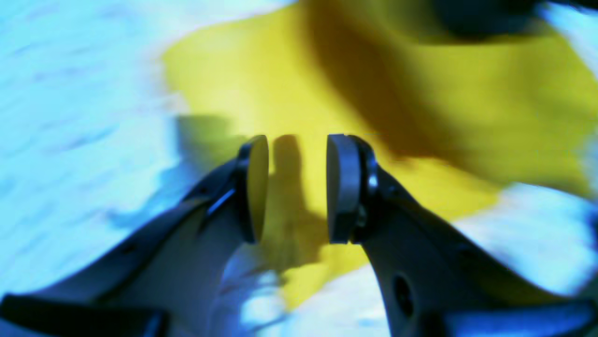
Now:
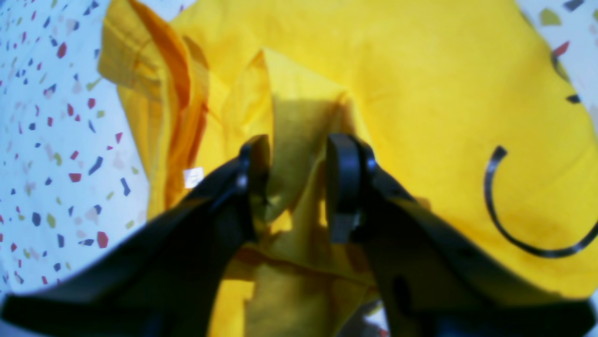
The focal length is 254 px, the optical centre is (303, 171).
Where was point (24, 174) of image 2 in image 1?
out of view
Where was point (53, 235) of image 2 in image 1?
[6, 219]
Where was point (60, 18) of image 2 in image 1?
out of view
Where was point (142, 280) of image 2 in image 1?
on the gripper
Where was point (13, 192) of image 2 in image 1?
out of view
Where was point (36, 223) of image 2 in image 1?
out of view
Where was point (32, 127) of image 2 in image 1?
out of view
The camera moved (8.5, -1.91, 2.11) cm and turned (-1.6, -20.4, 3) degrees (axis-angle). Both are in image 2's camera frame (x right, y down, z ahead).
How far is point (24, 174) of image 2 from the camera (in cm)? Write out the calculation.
In image 1: out of view, so can't triangulate
Depth by eye ≈ 23.1 cm
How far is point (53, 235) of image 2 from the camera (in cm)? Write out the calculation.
In image 1: (6, 219)
Lens distortion: too large to triangulate
Depth by eye ≈ 22.2 cm
